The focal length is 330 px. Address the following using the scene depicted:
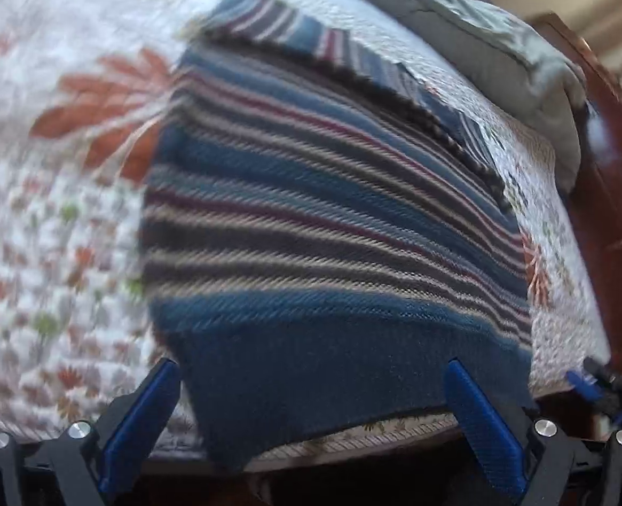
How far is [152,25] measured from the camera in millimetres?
242

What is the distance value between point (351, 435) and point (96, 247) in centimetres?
18.9

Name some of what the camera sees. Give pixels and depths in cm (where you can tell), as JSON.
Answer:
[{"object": "striped knit sweater", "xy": [328, 223], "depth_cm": 23.5}, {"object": "floral quilt", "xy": [18, 202]}, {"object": "crumpled grey-blue blanket", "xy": [472, 25], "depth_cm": 72.2}]

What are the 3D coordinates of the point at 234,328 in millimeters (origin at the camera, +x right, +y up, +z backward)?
(-41, -40, -170)

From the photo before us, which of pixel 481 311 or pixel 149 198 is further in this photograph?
pixel 481 311

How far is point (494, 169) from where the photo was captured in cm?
51.1

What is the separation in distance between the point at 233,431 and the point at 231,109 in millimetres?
218

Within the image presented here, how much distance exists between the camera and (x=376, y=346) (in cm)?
21.8

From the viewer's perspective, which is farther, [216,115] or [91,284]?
[216,115]

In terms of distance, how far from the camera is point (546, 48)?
0.815m

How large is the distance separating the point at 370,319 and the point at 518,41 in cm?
113.8

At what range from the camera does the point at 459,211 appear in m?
0.352

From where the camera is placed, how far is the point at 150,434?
84mm

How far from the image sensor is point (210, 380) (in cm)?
15.0

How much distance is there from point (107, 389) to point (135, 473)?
70 mm

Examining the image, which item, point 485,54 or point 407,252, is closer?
point 407,252

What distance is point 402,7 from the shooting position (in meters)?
0.747

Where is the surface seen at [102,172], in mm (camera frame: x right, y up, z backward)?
(-122, 48, -161)
